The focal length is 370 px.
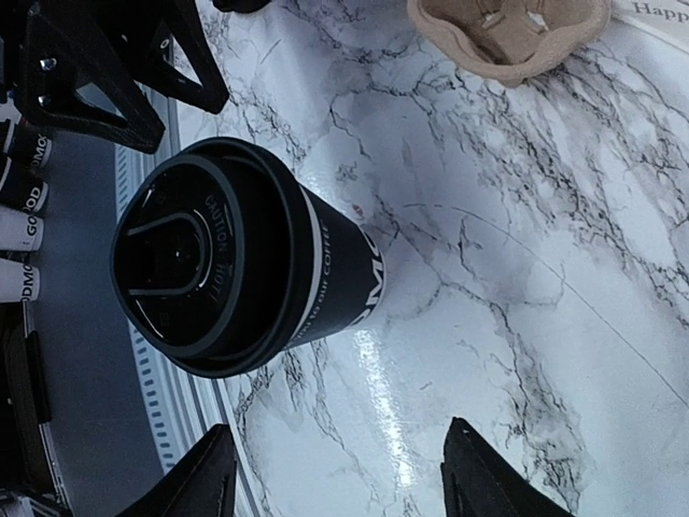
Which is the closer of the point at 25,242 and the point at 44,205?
the point at 25,242

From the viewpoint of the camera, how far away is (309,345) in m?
0.234

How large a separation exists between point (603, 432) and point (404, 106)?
0.226m

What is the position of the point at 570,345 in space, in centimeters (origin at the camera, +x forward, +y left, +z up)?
(16.2, -12.1, -4.6)

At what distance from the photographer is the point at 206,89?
16.1 cm

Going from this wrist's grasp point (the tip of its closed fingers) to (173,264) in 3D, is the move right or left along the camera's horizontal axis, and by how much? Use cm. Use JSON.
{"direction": "left", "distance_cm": 5.8}

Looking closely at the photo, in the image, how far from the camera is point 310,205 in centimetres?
12.4

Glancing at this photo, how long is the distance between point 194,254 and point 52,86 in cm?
10.7

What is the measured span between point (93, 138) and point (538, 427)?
0.611 metres

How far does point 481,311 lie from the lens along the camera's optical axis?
0.187 m

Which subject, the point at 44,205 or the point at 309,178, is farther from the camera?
the point at 44,205

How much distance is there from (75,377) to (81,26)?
18.52 inches

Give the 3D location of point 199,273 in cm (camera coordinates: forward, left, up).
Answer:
(11.1, 4.3, -0.5)

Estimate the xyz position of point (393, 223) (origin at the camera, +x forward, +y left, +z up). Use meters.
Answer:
(0.217, -0.034, 0.019)

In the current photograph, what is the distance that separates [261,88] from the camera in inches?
11.27

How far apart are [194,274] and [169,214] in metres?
0.025

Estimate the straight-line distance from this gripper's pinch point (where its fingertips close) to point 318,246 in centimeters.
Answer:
6.1

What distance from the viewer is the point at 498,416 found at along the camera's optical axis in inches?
6.85

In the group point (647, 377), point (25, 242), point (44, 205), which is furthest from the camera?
point (44, 205)

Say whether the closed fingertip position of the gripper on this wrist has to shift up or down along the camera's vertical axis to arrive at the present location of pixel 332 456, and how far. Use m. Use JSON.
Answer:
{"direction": "down", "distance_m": 0.077}

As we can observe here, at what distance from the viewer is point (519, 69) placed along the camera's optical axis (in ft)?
0.485

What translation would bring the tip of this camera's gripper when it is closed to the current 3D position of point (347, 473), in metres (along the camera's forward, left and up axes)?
(0.116, -0.006, -0.087)

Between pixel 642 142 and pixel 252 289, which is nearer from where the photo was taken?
pixel 252 289

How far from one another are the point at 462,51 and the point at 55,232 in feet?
2.005

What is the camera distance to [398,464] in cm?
19.5

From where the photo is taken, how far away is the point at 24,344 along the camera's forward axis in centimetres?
51.6

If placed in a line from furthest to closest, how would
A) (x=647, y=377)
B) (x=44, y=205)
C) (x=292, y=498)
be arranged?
(x=44, y=205)
(x=292, y=498)
(x=647, y=377)
